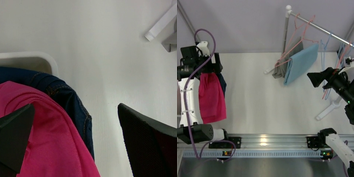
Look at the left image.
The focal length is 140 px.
Check the distance from my fingertips to the white plastic bin at <9, 57>. Use centimetres.
about 20.4 centimeters
